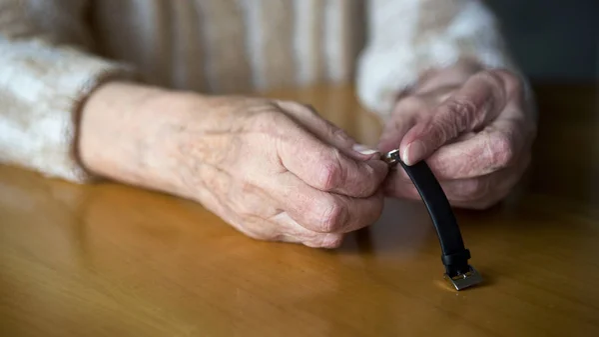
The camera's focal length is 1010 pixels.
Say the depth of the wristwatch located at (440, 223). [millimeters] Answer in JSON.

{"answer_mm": 505}

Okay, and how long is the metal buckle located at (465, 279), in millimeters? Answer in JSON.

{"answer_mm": 16}

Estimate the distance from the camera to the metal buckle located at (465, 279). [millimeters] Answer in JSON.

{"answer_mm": 498}

